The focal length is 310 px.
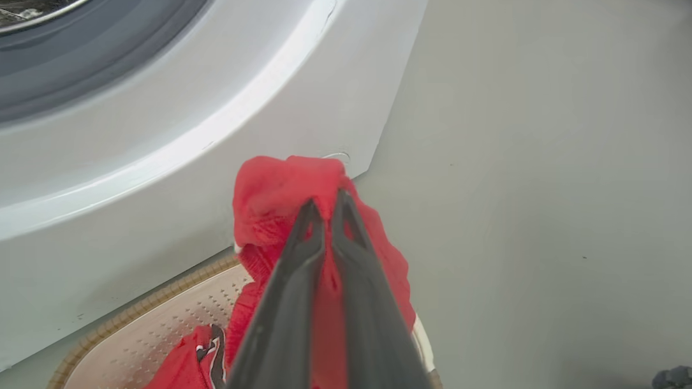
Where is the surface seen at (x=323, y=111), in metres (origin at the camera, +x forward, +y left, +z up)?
(0.316, 0.024, 0.084)

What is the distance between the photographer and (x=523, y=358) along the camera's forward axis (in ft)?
1.434

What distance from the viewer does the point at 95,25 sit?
0.589ft

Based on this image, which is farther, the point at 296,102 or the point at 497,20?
the point at 497,20

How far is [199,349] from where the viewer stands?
1.054 ft

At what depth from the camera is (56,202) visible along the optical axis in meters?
0.228

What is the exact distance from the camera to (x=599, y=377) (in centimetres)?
43.4

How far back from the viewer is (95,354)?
0.886ft

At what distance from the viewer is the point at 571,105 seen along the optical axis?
2.242 feet

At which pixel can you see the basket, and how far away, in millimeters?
[134,344], 305 millimeters

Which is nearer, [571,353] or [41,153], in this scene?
[41,153]

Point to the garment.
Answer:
[274, 197]

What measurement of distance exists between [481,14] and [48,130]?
94.5 centimetres

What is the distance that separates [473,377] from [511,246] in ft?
0.674

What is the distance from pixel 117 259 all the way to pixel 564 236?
63.1 cm

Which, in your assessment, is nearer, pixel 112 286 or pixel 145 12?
pixel 145 12

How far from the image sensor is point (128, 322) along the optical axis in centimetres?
28.4

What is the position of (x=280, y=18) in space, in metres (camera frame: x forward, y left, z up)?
(0.228, 0.049, 0.131)

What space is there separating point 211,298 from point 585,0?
1237mm
